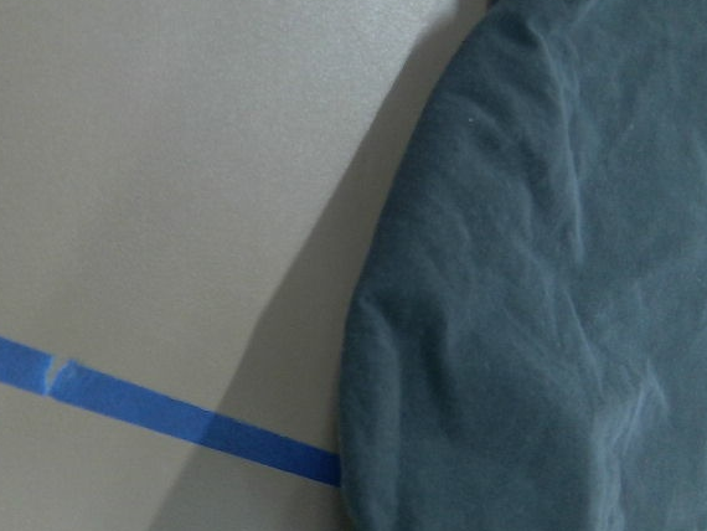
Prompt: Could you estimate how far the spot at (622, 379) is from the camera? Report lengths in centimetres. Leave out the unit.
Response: 24.1

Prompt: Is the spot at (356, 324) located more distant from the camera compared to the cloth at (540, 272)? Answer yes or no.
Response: No.

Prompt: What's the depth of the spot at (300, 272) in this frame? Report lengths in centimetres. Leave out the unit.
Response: 17.0

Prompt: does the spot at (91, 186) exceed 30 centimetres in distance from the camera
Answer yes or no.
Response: No.

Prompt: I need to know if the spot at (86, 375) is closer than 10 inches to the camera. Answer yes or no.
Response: Yes.

